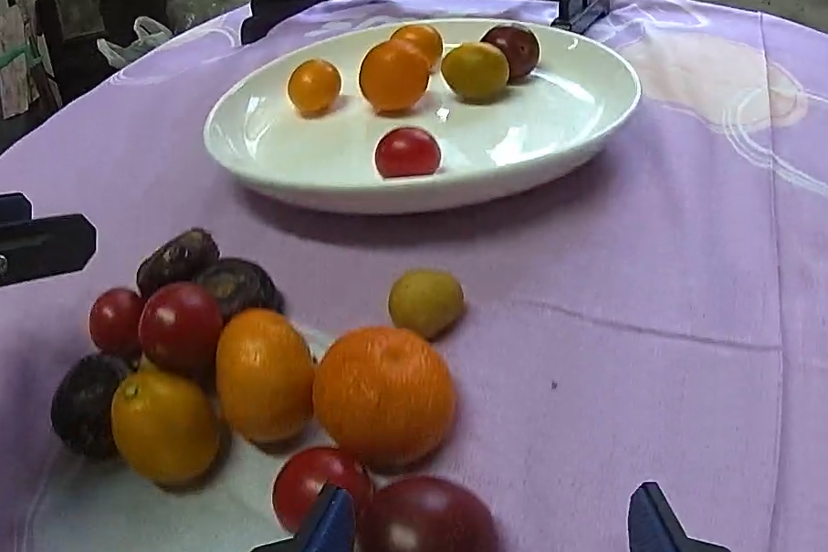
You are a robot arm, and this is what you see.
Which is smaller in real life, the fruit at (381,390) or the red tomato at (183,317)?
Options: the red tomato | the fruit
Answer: the red tomato
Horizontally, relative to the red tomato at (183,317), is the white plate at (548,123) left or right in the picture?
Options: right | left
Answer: right
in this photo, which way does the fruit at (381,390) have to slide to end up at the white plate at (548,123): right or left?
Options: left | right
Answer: right
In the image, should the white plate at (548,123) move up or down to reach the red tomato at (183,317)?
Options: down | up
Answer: down
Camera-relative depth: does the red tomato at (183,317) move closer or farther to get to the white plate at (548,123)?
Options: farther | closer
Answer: farther
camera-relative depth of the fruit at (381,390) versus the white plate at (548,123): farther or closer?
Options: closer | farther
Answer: closer
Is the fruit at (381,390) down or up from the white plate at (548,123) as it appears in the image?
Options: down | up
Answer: down
